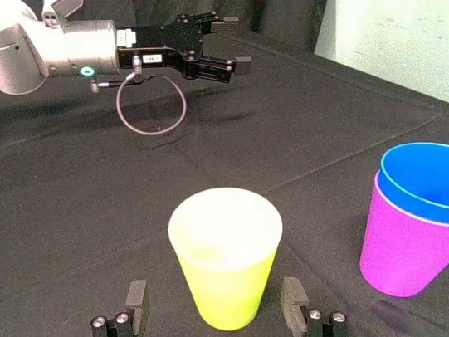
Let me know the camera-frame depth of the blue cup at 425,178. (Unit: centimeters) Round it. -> 22 centimeters.
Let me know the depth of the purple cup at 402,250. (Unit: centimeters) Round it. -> 20 centimeters.
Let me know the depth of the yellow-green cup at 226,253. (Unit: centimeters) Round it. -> 22 centimeters.
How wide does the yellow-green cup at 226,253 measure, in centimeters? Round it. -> 6 centimeters.
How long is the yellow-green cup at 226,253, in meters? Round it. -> 0.09 meters.
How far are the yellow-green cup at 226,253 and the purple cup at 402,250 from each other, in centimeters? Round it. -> 11 centimeters.
